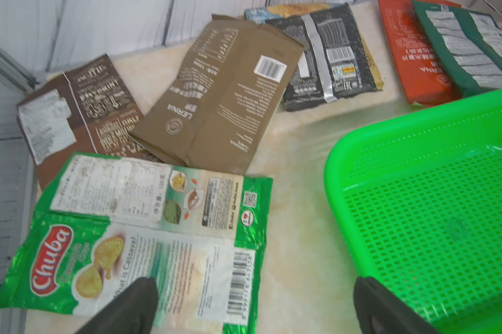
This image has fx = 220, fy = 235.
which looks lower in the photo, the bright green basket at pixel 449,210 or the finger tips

the finger tips

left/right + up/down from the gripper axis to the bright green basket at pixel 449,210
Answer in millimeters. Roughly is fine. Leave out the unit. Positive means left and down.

-274, 101

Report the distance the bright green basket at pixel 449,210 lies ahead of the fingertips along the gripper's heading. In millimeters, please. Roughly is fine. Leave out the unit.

168

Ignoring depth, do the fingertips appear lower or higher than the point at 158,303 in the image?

higher

